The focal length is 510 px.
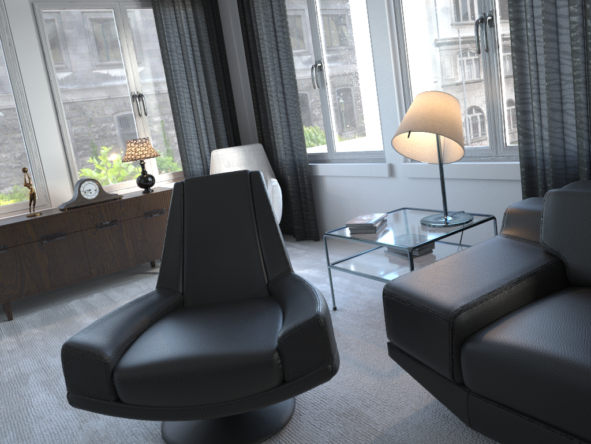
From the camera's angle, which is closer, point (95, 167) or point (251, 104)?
point (95, 167)

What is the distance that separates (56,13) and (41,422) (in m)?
2.93

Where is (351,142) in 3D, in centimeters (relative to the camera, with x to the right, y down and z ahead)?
(41, -43, 370)

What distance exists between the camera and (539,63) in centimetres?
230

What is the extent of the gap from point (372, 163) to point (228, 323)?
2.05m

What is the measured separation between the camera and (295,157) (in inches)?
159

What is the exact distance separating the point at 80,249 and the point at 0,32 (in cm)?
160

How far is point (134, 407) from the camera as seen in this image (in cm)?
152

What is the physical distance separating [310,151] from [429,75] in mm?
1362

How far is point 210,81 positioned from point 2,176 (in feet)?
5.59

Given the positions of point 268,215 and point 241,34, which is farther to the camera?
point 241,34

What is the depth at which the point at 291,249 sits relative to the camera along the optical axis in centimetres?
393

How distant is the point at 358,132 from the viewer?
3618mm

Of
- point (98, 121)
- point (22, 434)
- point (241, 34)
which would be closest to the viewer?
point (22, 434)

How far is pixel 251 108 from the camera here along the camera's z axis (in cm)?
464

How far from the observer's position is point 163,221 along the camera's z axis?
373 centimetres

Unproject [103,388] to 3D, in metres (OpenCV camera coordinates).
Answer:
(-0.57, 0.56, 1.52)

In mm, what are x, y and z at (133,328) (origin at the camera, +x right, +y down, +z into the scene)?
(-549, 429, 1735)

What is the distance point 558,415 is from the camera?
1.21m

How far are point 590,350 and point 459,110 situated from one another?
4.22 ft

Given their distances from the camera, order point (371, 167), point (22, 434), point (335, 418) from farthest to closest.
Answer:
1. point (371, 167)
2. point (22, 434)
3. point (335, 418)

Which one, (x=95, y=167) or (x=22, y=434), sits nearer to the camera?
(x=22, y=434)

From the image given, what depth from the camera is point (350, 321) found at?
8.05ft
